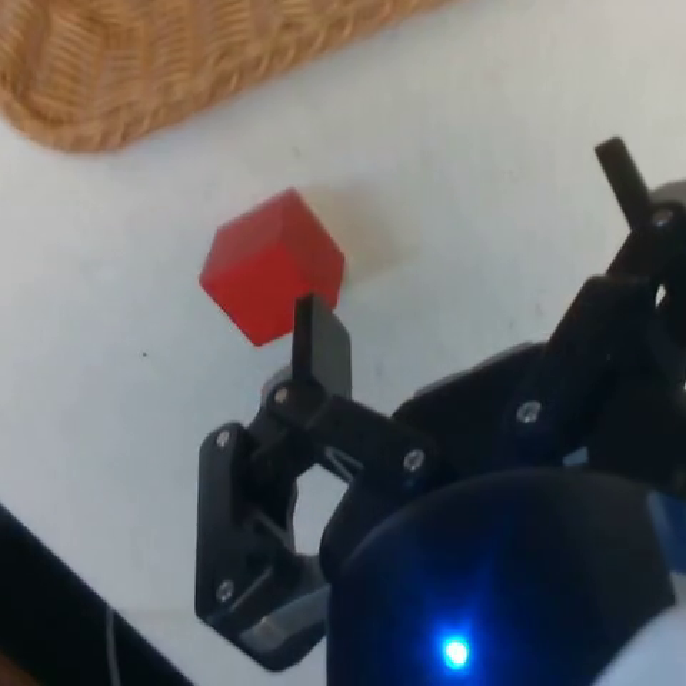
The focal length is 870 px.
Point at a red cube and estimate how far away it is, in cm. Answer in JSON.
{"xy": [273, 256], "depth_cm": 40.3}
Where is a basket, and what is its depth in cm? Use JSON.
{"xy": [89, 75], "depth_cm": 37.1}
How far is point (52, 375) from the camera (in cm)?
53.5
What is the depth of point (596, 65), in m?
0.38
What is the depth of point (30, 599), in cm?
80.9
